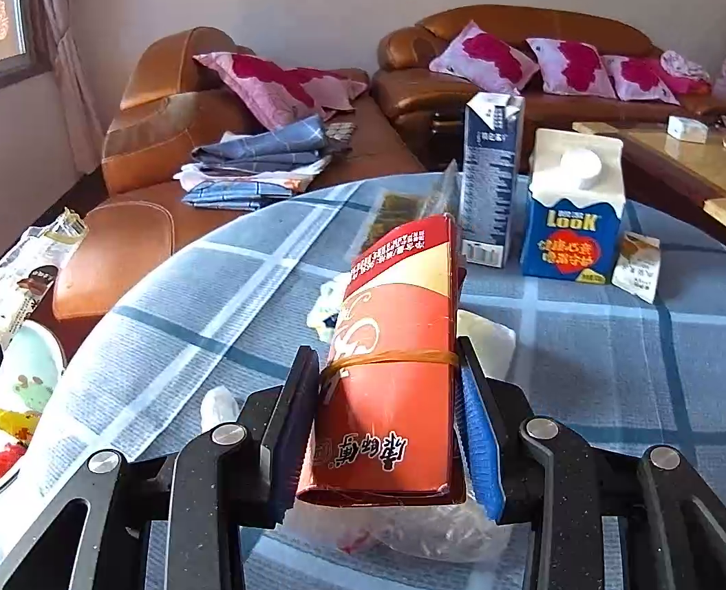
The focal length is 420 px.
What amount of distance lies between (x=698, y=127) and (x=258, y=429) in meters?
1.638

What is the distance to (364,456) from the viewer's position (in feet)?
0.317

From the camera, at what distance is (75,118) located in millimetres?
1993

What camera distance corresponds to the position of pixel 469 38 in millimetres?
1910

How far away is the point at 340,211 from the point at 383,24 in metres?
2.389

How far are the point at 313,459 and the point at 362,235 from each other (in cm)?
28.5

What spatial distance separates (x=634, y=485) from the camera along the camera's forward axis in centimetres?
6.5

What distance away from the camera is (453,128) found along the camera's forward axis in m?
1.723

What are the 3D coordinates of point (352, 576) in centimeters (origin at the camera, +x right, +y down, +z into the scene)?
(-0.6, 12.4, 15.7)

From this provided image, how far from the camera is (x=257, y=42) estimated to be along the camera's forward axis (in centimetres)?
219.1

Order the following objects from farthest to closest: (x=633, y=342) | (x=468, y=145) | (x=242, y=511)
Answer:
1. (x=468, y=145)
2. (x=633, y=342)
3. (x=242, y=511)

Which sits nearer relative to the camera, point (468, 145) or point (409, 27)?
point (468, 145)

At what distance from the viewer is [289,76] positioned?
1.564m

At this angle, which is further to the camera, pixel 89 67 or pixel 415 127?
pixel 89 67

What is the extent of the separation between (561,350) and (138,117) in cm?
136.4

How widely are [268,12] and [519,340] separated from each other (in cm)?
258.6

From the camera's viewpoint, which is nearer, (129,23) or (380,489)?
(380,489)

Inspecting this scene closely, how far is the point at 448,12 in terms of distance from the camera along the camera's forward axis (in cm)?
206.0

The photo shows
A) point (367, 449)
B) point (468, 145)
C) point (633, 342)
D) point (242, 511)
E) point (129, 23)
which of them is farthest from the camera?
point (129, 23)

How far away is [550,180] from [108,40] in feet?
9.433

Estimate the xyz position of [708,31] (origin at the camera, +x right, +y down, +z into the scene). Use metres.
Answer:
(2.989, -2.161, 2.187)

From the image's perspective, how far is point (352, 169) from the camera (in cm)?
104.6

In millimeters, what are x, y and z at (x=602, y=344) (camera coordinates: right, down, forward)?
(155, 36, 246)
